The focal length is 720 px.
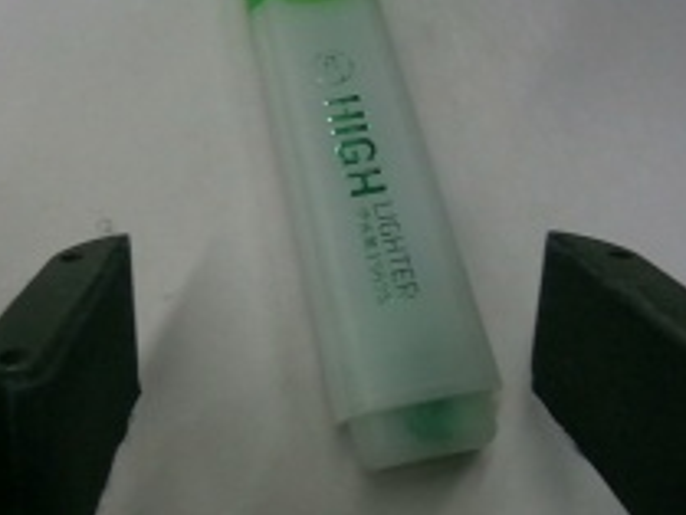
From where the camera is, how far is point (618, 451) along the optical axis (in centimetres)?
8.5

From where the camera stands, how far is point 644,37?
0.152 meters

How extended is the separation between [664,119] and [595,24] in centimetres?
2.5

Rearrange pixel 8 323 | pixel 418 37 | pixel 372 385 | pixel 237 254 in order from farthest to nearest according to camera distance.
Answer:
pixel 418 37 → pixel 237 254 → pixel 372 385 → pixel 8 323

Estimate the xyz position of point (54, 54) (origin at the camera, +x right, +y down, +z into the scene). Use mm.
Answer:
(-57, -40, 135)

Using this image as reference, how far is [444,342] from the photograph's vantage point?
0.107 meters

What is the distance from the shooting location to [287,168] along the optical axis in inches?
4.77

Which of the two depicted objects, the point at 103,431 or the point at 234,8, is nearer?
the point at 103,431

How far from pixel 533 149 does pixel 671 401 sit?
0.072 metres

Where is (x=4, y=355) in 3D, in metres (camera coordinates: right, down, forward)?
(-0.032, 0.009, 0.065)

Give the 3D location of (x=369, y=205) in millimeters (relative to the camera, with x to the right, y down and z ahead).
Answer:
(4, -8, 114)

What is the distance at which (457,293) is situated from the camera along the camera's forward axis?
112mm

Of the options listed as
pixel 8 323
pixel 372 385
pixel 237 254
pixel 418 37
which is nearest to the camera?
pixel 8 323

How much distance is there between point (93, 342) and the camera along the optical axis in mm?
75

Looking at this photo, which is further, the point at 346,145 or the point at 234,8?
the point at 234,8

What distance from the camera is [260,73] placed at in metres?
0.138

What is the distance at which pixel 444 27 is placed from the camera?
0.147 meters

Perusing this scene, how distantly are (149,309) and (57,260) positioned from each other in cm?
3.6

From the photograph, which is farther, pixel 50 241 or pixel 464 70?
pixel 464 70

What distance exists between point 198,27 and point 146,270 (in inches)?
2.06

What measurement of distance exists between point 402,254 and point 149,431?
4.9cm

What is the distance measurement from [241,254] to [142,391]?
2.9 cm

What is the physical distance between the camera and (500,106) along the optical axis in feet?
0.465
